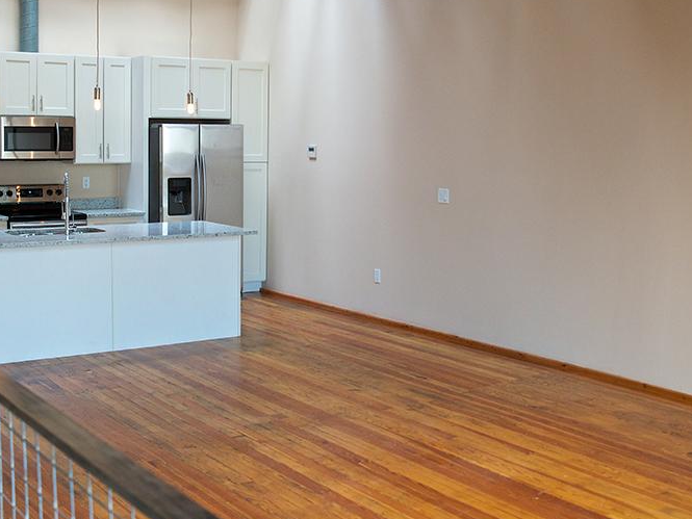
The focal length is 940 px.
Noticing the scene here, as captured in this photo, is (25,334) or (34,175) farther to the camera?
(34,175)

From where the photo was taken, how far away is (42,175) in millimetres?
8548

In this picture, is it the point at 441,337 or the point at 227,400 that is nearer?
the point at 227,400

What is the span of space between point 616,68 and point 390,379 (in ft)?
7.93

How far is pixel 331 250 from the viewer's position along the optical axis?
8533mm

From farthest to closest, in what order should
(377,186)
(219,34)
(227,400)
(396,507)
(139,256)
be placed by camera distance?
(219,34) → (377,186) → (139,256) → (227,400) → (396,507)

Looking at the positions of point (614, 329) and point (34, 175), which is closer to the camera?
point (614, 329)

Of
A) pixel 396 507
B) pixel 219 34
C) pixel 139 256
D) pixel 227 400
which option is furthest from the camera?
pixel 219 34

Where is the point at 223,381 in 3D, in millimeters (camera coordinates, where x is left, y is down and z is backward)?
(767, 757, -5846)

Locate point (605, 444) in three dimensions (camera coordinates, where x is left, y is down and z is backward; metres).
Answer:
(-1.29, 0.92, -4.89)

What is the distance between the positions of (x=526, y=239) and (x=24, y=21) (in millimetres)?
4833

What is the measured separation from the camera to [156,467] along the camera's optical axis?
426 centimetres

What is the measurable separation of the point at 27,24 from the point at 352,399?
4.87 meters

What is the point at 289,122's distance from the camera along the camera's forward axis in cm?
898

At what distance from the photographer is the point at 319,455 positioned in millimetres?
4544

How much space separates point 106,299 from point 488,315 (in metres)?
2.78

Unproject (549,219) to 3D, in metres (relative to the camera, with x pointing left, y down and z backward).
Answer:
(-1.37, -0.27, -6.52)

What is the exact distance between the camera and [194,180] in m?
8.60

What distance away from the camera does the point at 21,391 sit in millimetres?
1951

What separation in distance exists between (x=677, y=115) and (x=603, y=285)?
3.84 feet

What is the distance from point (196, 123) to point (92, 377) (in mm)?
3556

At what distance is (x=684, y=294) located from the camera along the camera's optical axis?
5.76 metres

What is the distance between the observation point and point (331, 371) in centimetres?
623
